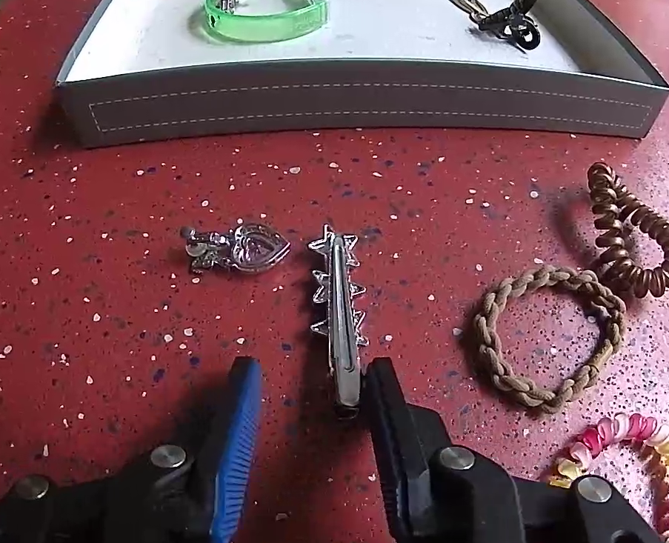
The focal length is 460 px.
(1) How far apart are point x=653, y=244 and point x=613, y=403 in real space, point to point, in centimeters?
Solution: about 8.3 cm
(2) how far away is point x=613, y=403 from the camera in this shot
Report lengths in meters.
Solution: about 0.131 m
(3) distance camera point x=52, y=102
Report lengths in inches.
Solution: about 7.8 in
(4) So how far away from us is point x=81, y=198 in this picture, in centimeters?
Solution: about 16.5 cm
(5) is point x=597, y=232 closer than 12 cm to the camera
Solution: no
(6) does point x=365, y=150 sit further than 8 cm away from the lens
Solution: yes
